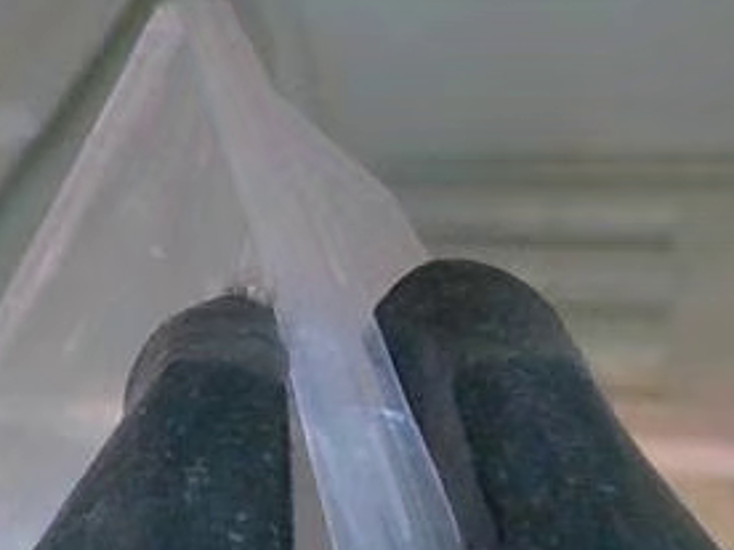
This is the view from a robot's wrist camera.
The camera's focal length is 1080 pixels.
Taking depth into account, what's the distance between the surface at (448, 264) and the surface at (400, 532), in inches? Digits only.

1.0

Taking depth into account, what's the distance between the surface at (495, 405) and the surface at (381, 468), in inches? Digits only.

0.3

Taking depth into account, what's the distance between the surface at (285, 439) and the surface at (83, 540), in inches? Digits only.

0.5

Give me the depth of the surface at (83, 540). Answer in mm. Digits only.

61

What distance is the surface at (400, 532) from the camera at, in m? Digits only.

0.068

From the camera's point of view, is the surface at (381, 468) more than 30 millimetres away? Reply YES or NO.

YES

